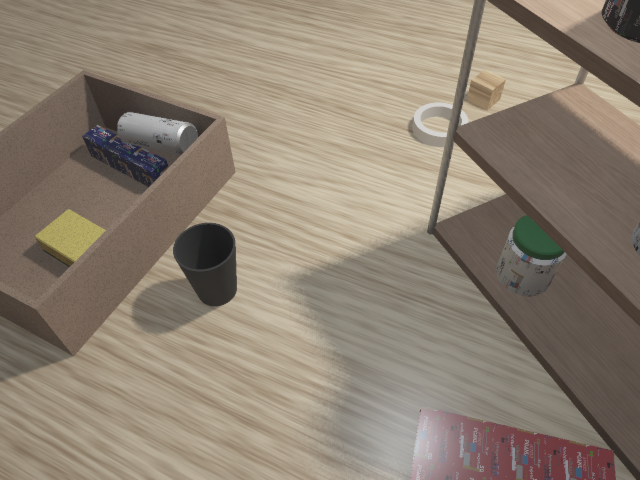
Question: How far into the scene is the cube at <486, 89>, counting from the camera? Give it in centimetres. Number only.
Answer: 102.1

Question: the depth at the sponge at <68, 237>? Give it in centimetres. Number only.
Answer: 81.8

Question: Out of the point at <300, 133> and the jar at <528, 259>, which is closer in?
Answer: jar at <528, 259>

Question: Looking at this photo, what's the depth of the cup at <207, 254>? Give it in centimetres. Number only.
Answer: 78.2

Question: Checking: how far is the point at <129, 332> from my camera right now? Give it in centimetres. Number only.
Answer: 75.7

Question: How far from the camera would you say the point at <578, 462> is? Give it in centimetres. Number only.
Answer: 61.7

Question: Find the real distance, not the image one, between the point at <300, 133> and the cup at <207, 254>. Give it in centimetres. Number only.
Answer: 34.8

